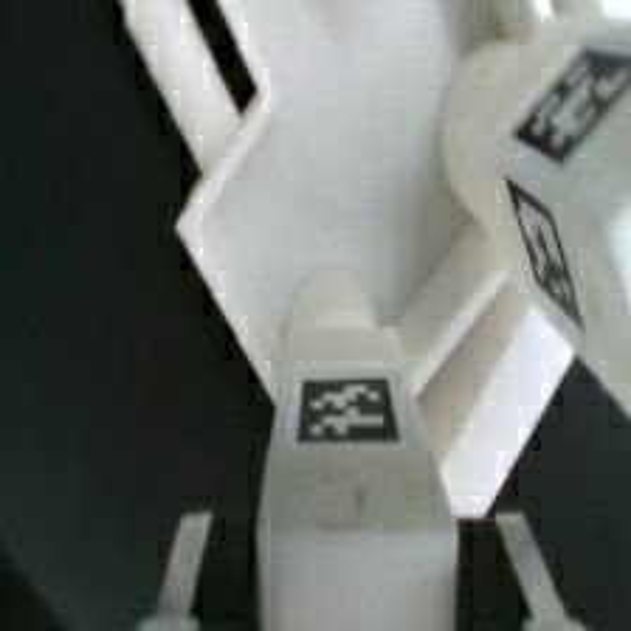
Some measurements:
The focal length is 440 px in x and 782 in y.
How far into the scene is the spot at pixel (500, 412), counting from the camera in inches? Round it.
Answer: about 6 inches
Find the distance between the spot at pixel (426, 49) and the camera. (in inches) Round it.
Answer: about 6 inches
Is the spot at pixel (136, 384) nearer than 10 inches to the camera or not? (yes/no)
Answer: yes
What's the distance from my viewpoint to the spot at pixel (277, 187) in inches? Round it.
Answer: about 6 inches
